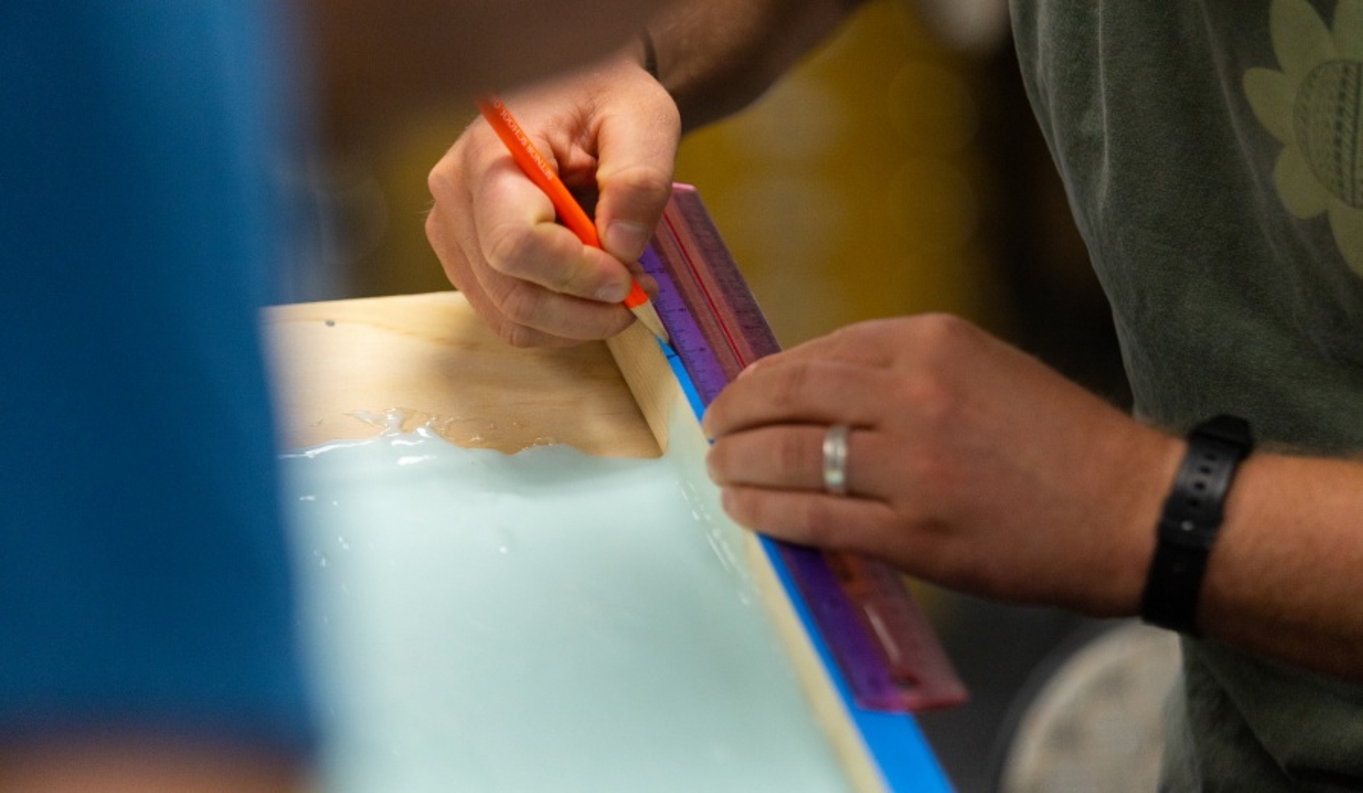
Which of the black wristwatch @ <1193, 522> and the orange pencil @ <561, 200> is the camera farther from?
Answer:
The orange pencil
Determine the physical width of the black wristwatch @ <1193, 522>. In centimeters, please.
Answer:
~1.9 centimeters
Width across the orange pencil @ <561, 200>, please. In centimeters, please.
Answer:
~0.8 centimeters
